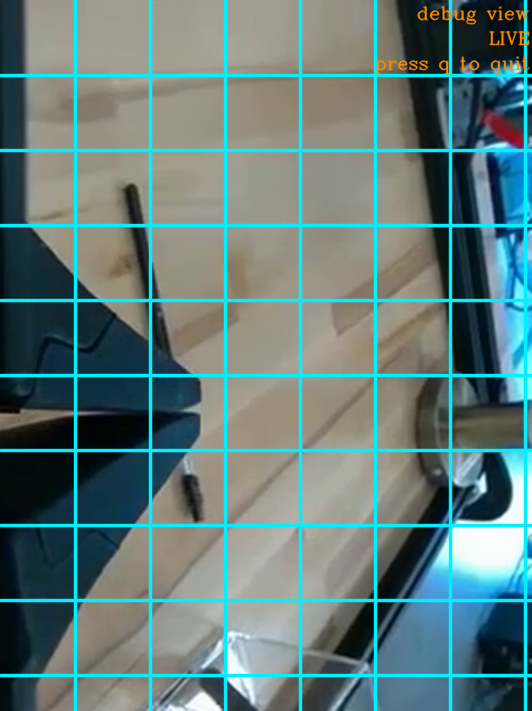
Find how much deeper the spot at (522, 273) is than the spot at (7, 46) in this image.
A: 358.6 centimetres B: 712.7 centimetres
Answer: A
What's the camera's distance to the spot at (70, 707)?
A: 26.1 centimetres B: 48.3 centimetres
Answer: A
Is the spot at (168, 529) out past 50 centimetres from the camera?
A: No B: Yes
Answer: A
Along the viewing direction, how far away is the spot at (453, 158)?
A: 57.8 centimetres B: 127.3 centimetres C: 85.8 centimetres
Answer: A
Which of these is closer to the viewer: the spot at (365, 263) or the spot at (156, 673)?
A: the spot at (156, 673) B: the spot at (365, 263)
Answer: A
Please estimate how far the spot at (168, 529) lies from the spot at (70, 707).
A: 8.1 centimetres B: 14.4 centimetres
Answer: A
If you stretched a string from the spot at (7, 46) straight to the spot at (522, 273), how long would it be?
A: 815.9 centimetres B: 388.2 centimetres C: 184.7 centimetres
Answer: B
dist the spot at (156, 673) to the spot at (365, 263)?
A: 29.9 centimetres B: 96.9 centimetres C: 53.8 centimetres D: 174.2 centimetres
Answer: A
